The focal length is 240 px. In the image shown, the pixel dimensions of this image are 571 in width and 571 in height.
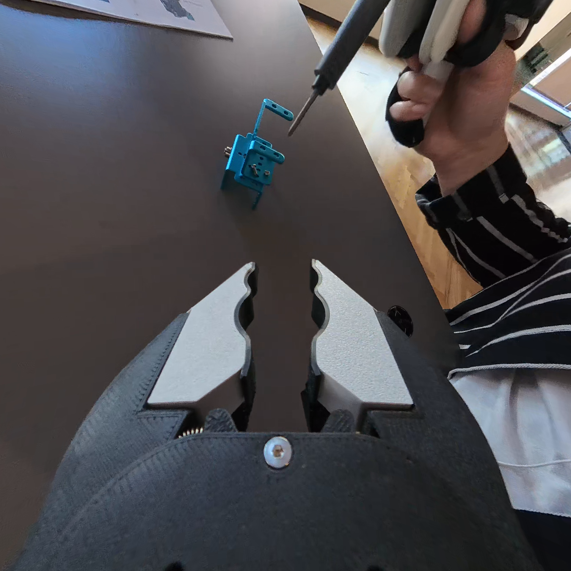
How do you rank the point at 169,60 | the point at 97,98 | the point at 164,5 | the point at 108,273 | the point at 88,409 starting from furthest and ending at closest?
1. the point at 164,5
2. the point at 169,60
3. the point at 97,98
4. the point at 108,273
5. the point at 88,409

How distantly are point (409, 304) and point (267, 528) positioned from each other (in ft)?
0.85

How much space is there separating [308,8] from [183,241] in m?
4.05

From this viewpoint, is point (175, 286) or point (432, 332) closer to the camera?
point (175, 286)

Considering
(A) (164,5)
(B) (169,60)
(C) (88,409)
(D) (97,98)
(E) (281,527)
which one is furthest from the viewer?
(A) (164,5)

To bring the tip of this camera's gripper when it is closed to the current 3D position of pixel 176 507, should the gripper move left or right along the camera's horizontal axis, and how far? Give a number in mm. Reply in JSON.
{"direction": "left", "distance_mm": 19}

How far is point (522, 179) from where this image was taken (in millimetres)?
237

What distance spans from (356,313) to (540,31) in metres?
6.24

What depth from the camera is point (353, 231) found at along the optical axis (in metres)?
0.26

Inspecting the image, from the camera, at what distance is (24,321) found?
0.13 meters

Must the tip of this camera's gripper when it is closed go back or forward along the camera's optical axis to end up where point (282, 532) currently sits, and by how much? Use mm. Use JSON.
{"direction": "back", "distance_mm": 113}

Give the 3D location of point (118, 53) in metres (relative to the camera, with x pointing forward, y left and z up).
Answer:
(0.210, 0.147, 0.203)

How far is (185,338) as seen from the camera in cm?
8.3

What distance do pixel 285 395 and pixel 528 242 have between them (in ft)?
1.03

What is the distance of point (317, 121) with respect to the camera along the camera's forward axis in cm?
30.3

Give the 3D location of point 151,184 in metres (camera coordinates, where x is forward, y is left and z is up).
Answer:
(0.183, 0.102, 0.077)

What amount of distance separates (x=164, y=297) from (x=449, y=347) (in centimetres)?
28.4

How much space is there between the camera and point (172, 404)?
63mm

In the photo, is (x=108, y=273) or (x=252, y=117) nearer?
(x=108, y=273)

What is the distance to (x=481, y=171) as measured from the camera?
0.795ft

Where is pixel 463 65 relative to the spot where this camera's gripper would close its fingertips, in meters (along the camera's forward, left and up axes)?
(0.024, -0.132, 0.148)

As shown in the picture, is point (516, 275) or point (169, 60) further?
point (516, 275)

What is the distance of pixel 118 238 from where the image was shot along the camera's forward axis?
0.16 metres

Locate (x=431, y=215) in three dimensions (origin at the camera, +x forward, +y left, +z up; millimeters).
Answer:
(290, -177, 85)

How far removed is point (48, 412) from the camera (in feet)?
0.39

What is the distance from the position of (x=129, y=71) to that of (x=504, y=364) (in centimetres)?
40.6

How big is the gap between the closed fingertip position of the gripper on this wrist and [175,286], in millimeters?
78
